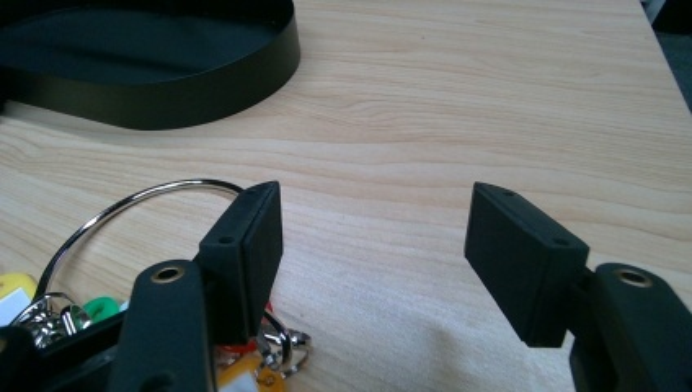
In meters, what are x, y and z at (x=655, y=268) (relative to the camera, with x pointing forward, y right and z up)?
(0.133, 0.117, -0.028)

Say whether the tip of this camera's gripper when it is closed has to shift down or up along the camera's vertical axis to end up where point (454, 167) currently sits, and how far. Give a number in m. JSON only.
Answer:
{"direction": "up", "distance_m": 0.020}

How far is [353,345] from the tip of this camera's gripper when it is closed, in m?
0.04

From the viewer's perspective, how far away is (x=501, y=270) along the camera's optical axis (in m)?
0.09

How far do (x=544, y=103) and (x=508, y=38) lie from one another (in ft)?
0.27

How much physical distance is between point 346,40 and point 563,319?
0.813 ft

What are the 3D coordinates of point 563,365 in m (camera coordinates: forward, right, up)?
(0.112, 0.070, -0.054)

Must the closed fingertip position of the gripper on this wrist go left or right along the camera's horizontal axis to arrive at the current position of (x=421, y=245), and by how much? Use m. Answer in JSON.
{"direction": "right", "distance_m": 0.022}

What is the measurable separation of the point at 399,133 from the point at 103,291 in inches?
6.01

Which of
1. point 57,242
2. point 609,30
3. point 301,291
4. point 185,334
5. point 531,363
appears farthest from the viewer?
point 609,30

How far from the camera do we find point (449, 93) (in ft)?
0.71

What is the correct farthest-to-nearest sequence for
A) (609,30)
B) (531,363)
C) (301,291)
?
(609,30), (301,291), (531,363)

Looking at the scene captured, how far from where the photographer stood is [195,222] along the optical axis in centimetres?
15.8

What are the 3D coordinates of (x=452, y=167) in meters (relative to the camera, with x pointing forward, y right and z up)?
(0.173, 0.052, 0.014)

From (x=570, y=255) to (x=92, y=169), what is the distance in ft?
0.70

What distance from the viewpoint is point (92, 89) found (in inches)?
7.49

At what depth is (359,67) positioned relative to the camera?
9.51 inches

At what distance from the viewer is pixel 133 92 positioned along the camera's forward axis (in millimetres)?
186

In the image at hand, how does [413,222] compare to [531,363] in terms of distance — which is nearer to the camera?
[531,363]

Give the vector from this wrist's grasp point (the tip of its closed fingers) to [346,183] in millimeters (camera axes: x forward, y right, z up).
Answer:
(57, -8, 12)

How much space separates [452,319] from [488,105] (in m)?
0.13

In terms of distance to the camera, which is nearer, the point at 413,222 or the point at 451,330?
the point at 451,330

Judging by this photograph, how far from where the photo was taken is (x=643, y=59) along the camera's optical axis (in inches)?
9.12

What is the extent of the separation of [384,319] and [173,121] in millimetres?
160

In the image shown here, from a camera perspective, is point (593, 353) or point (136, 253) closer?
point (593, 353)

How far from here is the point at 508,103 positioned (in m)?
0.21

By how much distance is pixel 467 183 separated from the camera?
166 mm
